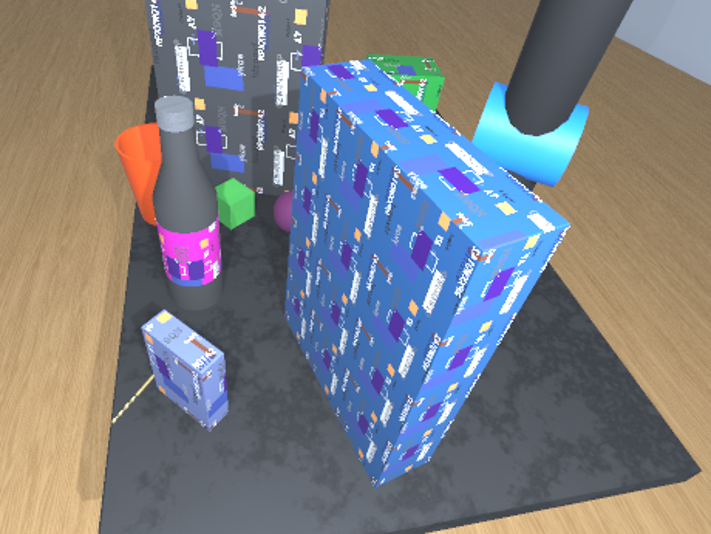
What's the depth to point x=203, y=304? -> ~51.9 cm
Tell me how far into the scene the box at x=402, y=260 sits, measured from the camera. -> ~28.5 cm
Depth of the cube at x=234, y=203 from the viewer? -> ~59.5 cm
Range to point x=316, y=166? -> ~35.6 cm
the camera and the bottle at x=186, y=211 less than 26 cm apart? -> No
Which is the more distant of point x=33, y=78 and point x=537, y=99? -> Point x=33, y=78
